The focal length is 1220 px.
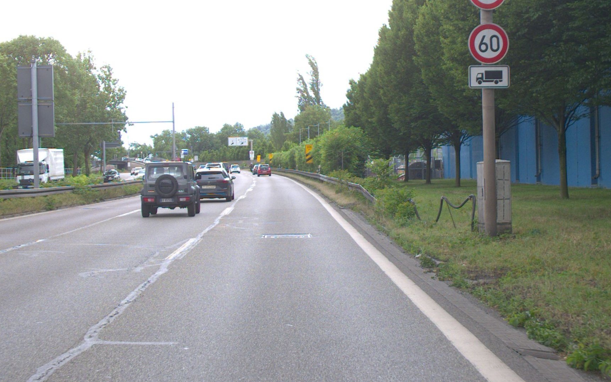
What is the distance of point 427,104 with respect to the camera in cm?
6578

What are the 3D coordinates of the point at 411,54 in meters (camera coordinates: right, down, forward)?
(5.75, -7.34, 66.18)

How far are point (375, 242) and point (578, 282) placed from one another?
10984mm

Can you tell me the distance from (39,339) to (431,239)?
14.1 meters

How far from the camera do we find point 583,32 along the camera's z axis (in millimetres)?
28032

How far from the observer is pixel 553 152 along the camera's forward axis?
70.9 metres

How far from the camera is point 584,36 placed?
27846 mm

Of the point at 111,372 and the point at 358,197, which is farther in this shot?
the point at 358,197

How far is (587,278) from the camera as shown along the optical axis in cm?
1470

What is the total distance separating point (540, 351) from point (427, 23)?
56.1m

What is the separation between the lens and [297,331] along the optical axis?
37.6ft

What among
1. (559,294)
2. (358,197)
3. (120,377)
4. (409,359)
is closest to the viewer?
(120,377)

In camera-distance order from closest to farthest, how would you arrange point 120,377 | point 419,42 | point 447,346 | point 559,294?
1. point 120,377
2. point 447,346
3. point 559,294
4. point 419,42

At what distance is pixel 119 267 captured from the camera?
18678mm

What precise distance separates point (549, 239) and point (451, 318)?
10.1 m

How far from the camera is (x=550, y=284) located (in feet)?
46.3

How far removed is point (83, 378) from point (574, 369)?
150 inches

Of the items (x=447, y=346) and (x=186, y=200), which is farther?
(x=186, y=200)

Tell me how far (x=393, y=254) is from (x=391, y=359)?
37.9 ft

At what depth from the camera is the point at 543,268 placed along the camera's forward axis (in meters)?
17.1

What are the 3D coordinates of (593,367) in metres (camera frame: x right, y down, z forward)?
(2.21, 1.35, 9.41)

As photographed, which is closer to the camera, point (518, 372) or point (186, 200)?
point (518, 372)

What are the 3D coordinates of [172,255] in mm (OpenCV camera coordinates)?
(-2332, 1115, 21354)
